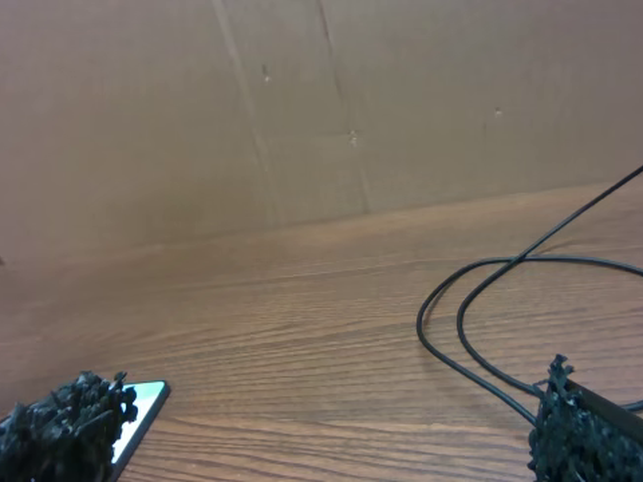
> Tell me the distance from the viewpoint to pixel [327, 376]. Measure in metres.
0.369m
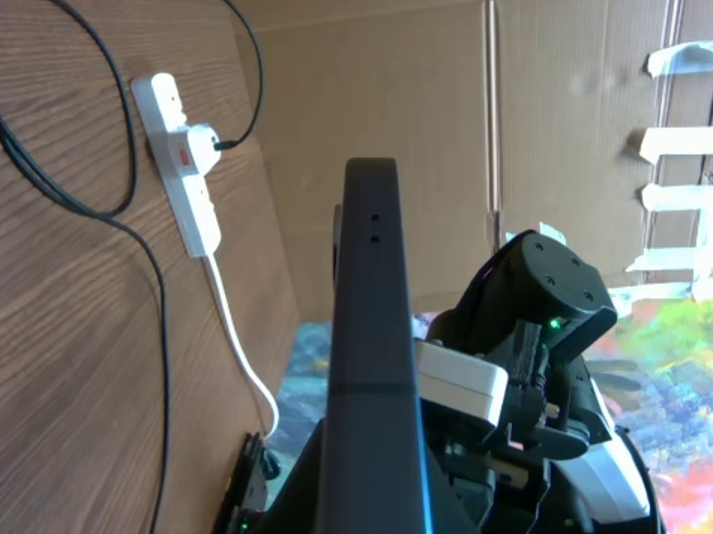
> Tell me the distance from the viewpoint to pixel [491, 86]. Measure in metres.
0.862m
